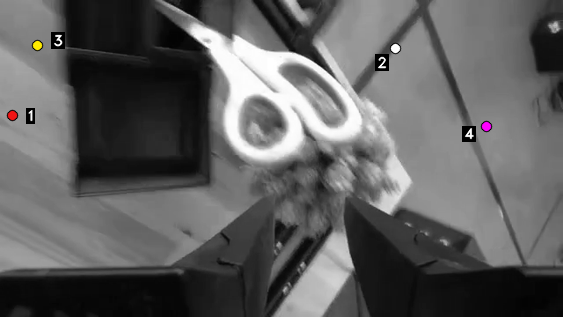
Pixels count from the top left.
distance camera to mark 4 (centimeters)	220
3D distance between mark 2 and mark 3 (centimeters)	165
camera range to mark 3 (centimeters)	21
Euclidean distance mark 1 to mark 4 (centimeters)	267
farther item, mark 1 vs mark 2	mark 2
